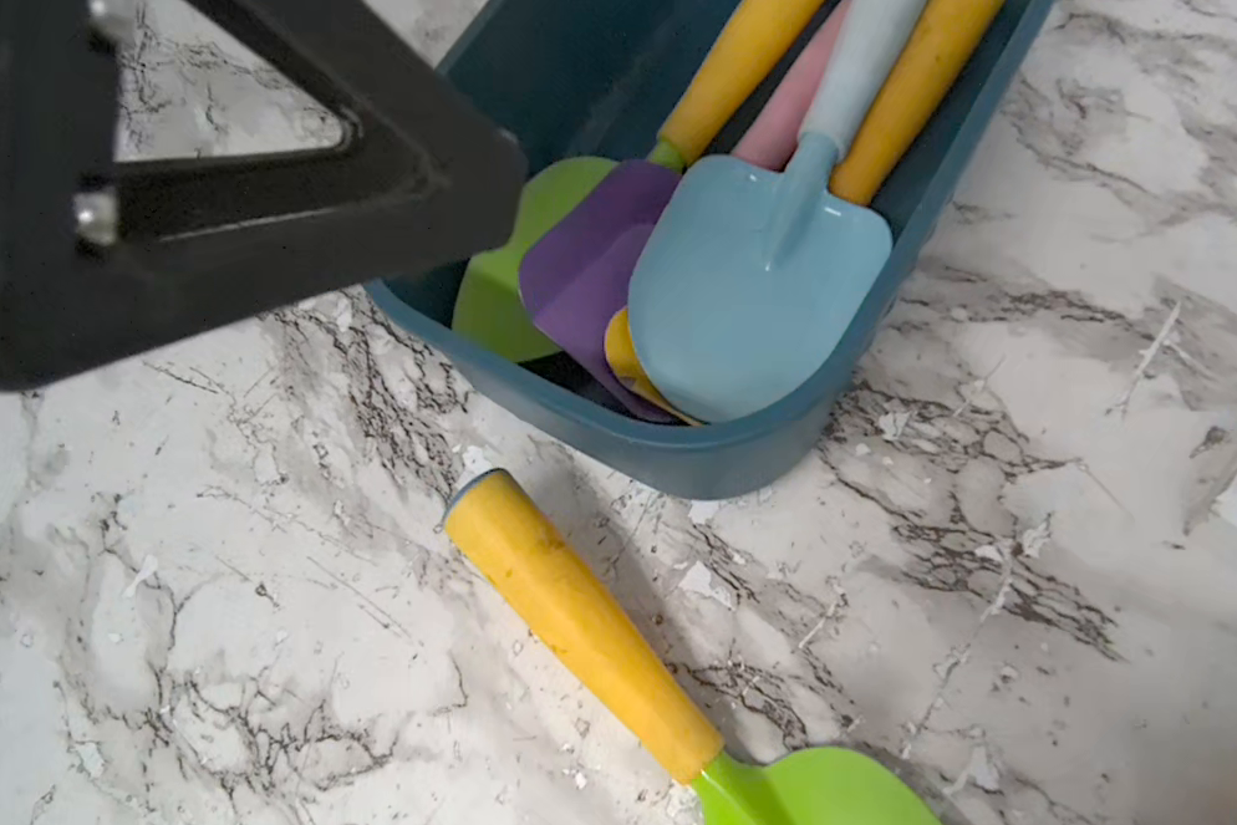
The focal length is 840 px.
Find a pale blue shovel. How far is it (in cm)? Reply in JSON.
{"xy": [764, 259], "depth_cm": 24.9}
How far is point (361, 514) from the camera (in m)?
0.290
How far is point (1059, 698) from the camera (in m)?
0.236
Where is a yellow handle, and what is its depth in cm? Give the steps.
Position in the image: (498, 528)
Opposite edges: (464, 488), (709, 764)
Size in pixels = √((709 − 464)² + (764 − 488)²) = 369 px
Physical size ≈ 10.0 cm
Distance from the camera = focal length × physical size ÷ size in pixels = 840 × 10.0 ÷ 369 = 22.8 cm
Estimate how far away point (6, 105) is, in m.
0.082
